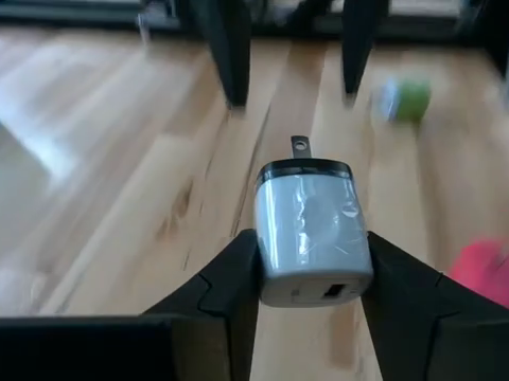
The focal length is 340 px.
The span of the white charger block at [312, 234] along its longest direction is 42 mm.
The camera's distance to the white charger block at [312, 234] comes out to 83 mm.
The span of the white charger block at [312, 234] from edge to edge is 28 mm.
